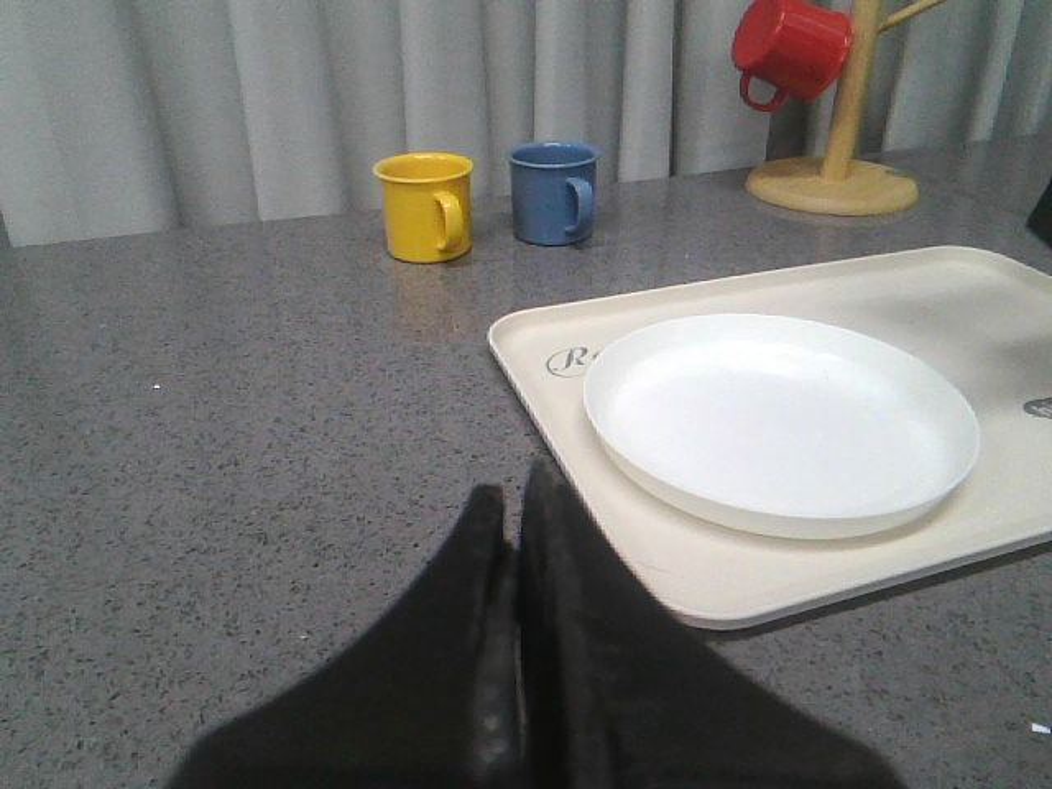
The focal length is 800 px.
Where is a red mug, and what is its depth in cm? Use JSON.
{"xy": [791, 41], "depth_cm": 64.9}
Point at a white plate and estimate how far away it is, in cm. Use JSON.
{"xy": [773, 426], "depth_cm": 40.7}
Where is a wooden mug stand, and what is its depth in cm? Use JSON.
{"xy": [842, 184], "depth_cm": 74.3}
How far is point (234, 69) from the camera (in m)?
0.67
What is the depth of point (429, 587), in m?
0.09
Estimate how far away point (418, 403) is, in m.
0.44
